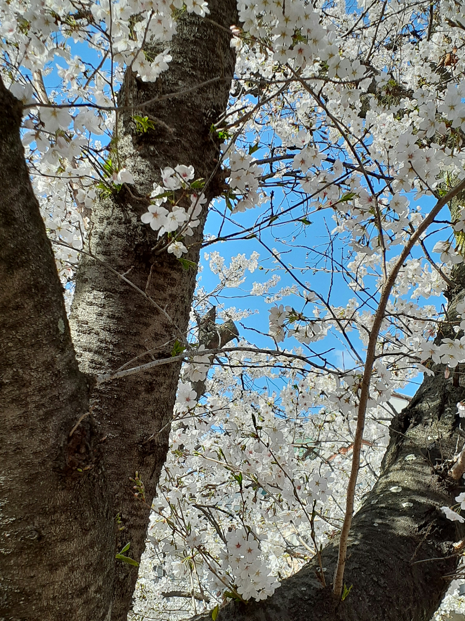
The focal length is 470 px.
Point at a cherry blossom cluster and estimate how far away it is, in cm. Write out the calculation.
Position in the image: (176, 211)
Edge pixels: (172, 252), (179, 164)
Size in the image = √((179 − 172)² + (252 − 164)²) = 88 px
Physical size ≈ 11.0 cm
Depth = focal length × physical size / size in the image = 470 × 11.0 / 88 = 58.8 cm
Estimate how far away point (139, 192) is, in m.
0.62
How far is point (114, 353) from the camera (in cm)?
55.6
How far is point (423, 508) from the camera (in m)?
0.75
